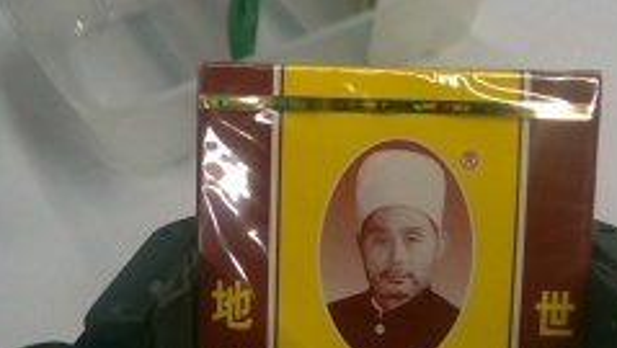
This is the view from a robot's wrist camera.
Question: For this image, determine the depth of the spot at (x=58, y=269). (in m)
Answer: Approximately 0.243 m

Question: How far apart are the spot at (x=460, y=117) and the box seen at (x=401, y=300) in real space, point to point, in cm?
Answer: Approximately 2.7 cm

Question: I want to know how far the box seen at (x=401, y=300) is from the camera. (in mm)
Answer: Approximately 78 mm

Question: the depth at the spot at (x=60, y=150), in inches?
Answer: Approximately 11.2 in

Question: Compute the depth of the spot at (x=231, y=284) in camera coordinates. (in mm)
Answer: Approximately 80 mm

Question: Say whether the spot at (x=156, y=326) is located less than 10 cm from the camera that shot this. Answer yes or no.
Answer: Yes

